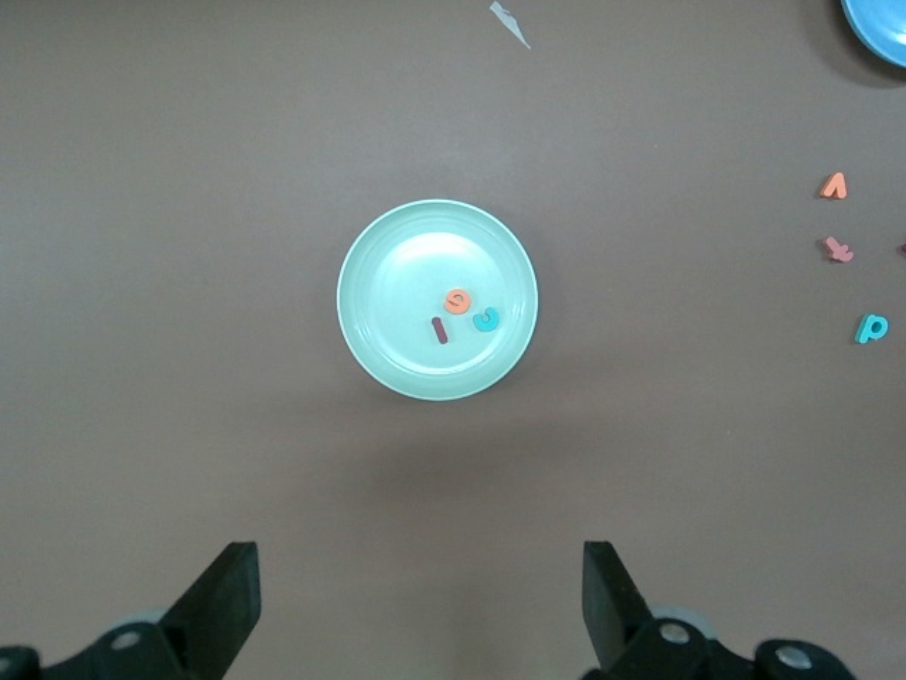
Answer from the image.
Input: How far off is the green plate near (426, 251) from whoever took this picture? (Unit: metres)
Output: roughly 0.549 m
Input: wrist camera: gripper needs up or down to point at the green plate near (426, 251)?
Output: up
